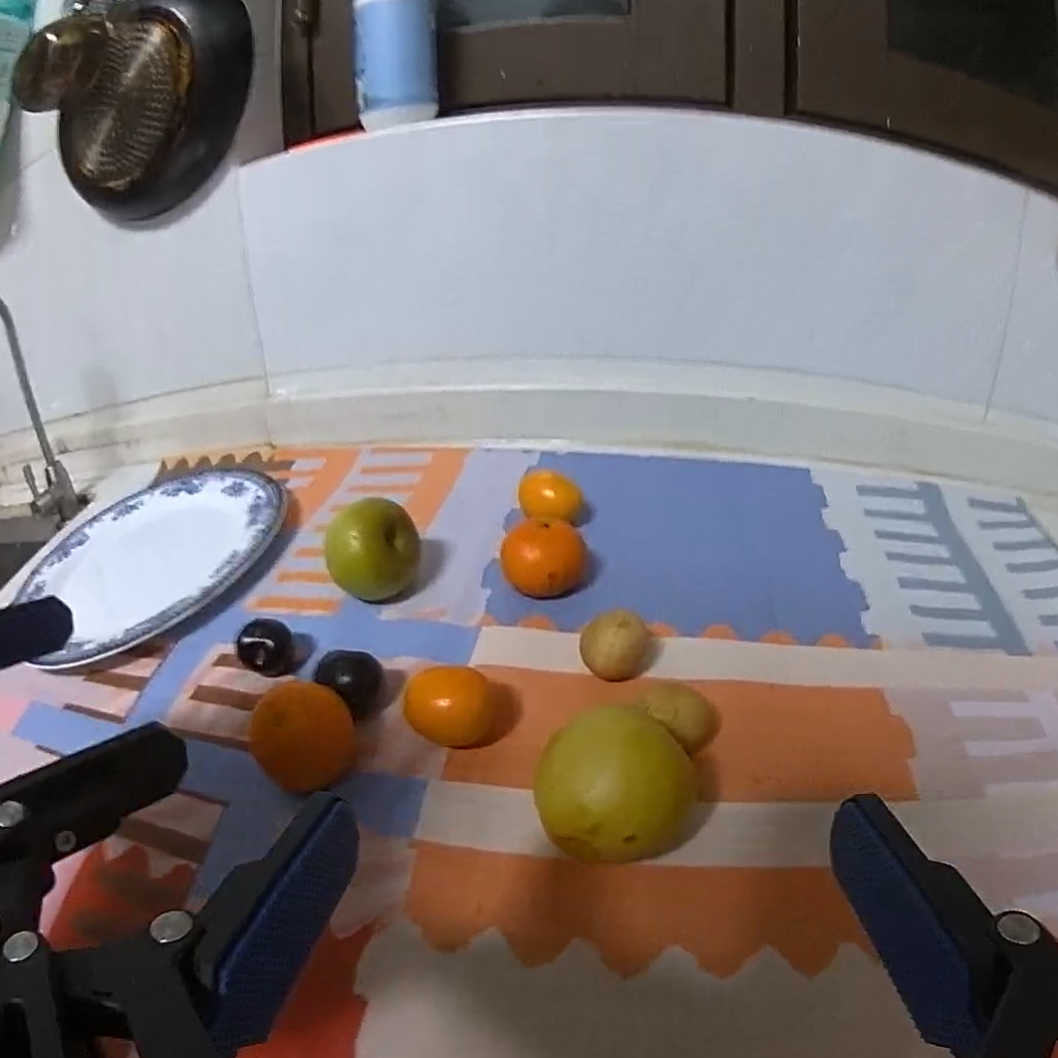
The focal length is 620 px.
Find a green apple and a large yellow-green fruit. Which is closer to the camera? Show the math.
Green apple: at (372, 542), depth ≈ 26.9 cm
Large yellow-green fruit: at (615, 785), depth ≈ 16.7 cm
Compare the depths: 16.7 < 26.9
Answer: large yellow-green fruit
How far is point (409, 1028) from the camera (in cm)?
14.2
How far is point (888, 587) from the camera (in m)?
0.305
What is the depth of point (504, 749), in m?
0.224
